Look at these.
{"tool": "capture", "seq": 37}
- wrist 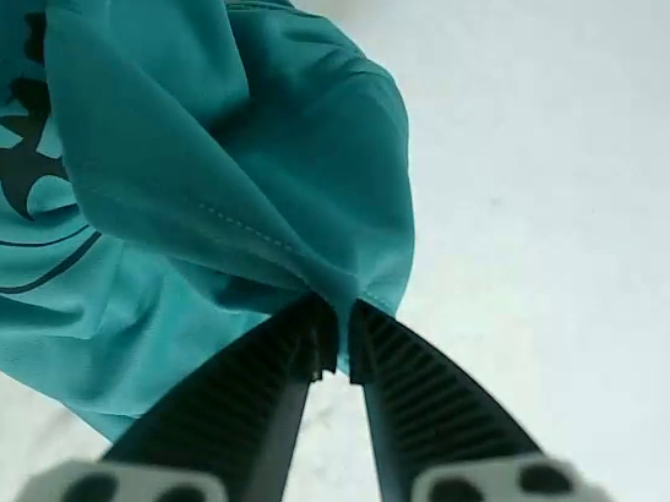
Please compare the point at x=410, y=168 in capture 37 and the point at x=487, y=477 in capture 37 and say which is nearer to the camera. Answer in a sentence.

It looks like the point at x=487, y=477 in capture 37 is nearer.

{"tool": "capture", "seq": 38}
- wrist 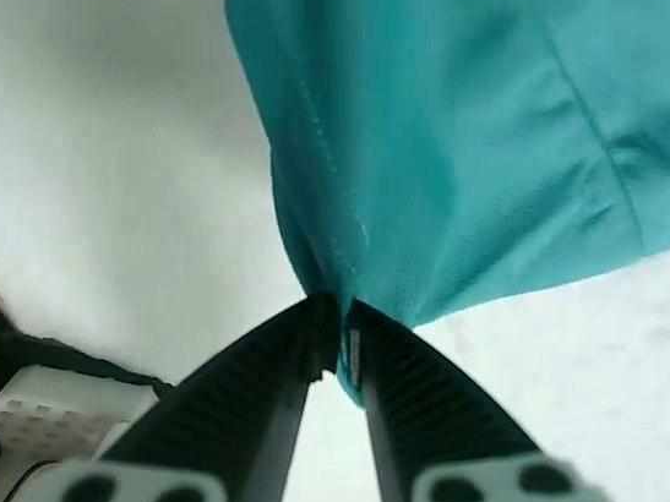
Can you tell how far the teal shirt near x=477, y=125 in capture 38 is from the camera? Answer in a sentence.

The depth is 5.9 inches.

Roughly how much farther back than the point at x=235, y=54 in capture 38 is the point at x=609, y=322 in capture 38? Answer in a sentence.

It's 1.2 inches deeper.

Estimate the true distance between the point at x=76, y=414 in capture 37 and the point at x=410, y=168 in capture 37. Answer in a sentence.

It comes to 7.1 inches.

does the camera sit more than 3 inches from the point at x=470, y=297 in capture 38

yes

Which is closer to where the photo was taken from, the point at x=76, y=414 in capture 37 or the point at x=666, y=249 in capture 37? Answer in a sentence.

The closer one is the point at x=76, y=414 in capture 37.

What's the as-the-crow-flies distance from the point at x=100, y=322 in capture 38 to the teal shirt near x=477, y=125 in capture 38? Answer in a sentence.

I get 6.0 inches.

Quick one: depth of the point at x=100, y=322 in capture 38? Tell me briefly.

Roughly 8.3 inches from the viewpoint.

